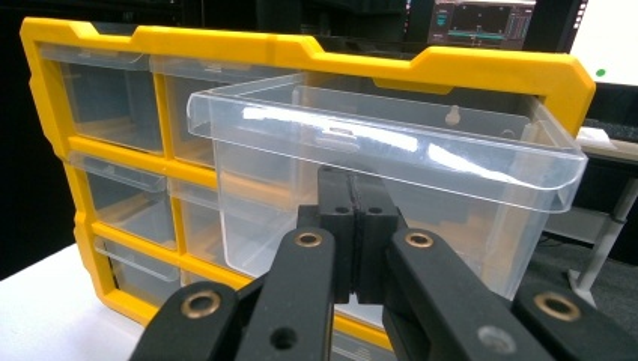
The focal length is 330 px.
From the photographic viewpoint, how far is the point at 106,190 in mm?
324

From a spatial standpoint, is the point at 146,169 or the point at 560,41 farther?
the point at 560,41

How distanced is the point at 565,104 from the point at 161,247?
32.8 cm

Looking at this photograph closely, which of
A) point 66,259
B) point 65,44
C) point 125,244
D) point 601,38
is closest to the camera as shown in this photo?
point 65,44

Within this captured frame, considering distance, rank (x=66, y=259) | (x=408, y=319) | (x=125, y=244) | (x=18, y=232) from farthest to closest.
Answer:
(x=18, y=232), (x=66, y=259), (x=125, y=244), (x=408, y=319)

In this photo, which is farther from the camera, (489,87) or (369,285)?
(489,87)

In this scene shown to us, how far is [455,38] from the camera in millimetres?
1362

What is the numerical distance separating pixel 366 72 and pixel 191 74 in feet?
0.392

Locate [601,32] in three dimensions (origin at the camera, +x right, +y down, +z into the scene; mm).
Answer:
(1015, -532, 1169)

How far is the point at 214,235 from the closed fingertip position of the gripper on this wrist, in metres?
0.200

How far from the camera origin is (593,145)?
3.082 ft

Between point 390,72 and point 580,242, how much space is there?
6.526ft

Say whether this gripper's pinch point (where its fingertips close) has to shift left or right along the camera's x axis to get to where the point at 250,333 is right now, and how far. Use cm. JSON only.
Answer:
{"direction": "left", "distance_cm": 1.9}

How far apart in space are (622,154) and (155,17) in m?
1.560

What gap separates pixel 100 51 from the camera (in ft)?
0.809

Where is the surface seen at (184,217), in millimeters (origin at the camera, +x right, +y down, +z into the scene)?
(-118, 33, 288)

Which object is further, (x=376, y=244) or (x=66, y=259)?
(x=66, y=259)

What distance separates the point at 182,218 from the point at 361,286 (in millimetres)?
241

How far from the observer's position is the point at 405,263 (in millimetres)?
67

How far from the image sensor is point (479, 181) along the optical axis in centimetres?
8.2

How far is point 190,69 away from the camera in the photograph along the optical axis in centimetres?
21.7

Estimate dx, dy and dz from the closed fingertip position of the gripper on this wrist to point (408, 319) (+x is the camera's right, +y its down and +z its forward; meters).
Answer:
(0.012, 0.026, -0.037)

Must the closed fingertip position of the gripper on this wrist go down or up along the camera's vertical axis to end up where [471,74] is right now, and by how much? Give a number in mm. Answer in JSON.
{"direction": "up", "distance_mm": 56}

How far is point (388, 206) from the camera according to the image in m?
0.085

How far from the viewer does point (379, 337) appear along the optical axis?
23.8 centimetres

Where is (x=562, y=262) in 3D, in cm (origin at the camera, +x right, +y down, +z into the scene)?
(121.1, 41.0, 161.2)

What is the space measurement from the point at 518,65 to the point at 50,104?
1.177ft
